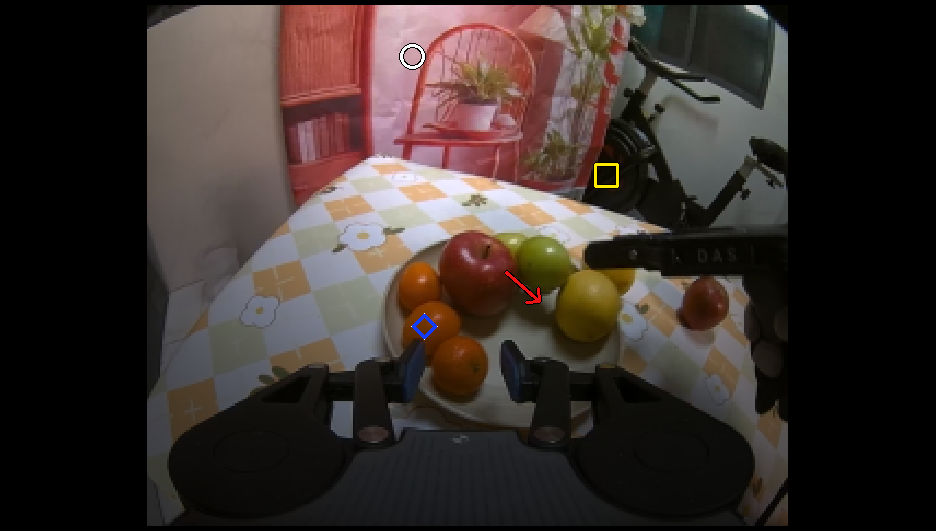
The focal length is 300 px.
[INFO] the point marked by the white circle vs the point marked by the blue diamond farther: The point marked by the white circle
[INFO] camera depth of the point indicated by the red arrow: 272 millimeters
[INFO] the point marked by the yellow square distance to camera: 1289 millimeters
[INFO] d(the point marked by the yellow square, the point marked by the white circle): 1094 millimeters
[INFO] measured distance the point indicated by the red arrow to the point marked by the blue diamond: 121 millimeters
